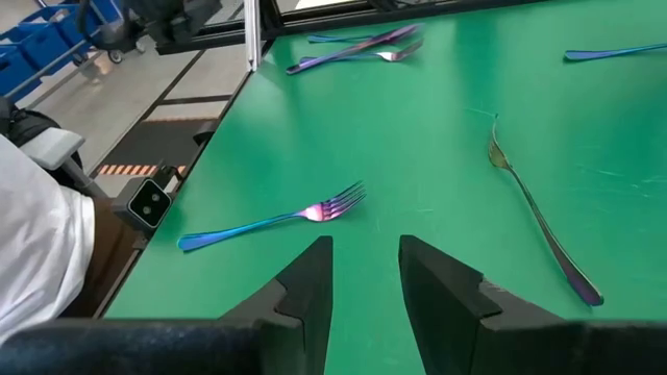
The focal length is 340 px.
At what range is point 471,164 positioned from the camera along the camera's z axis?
1.114 feet

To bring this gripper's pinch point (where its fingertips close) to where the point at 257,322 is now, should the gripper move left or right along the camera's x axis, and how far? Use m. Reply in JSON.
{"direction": "left", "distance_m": 0.019}

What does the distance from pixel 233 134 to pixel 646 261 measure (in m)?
0.444

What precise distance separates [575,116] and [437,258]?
36.0 centimetres

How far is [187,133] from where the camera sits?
2.097m

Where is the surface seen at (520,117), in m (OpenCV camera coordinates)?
(0.203, -0.080, 0.366)

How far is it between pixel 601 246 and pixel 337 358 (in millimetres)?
221

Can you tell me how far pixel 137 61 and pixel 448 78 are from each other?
11.526ft

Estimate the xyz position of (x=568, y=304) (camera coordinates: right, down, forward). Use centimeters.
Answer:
(16.6, 8.2, 23.8)

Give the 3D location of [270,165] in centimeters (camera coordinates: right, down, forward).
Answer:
(-7.8, -3.0, 40.4)

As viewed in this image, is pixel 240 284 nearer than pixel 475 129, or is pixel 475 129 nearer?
pixel 240 284

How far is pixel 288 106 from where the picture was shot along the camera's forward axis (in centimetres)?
47.9

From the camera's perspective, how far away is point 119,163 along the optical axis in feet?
6.729

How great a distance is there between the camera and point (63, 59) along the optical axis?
2.735m

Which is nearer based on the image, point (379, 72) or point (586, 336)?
point (586, 336)

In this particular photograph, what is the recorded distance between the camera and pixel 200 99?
235.9 cm

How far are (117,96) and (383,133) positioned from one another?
9.965 feet

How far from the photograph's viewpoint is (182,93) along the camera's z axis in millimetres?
2495

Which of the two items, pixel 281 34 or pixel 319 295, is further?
pixel 281 34

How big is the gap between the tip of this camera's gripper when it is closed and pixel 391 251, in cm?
19.5

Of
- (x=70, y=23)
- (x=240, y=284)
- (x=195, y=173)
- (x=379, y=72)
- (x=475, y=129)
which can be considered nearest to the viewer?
(x=240, y=284)

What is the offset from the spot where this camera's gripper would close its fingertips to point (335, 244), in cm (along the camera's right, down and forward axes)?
(-1.1, 3.2, 20.5)

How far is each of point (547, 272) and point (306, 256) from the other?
0.244m

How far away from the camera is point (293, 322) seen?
0.181 feet

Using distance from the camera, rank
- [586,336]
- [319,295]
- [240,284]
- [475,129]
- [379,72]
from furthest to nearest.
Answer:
[379,72], [475,129], [240,284], [319,295], [586,336]

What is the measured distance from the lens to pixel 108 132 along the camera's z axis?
2350 millimetres

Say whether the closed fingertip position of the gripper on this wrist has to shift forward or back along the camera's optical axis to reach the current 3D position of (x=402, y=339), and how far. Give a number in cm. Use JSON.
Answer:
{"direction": "forward", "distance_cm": 13.9}
